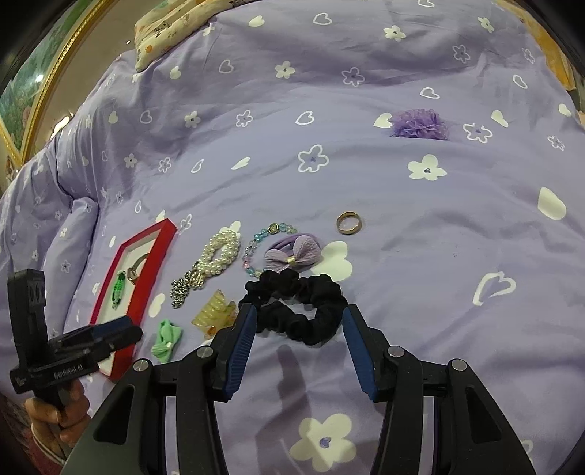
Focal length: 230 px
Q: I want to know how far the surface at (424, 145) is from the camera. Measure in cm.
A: 20.9
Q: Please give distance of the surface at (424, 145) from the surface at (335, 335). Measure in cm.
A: 22.5
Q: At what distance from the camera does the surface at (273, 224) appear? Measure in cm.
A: 24.9
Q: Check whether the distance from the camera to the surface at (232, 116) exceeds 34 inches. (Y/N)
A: N.
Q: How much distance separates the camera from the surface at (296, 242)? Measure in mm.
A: 198
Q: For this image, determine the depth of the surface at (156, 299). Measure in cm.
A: 27.4
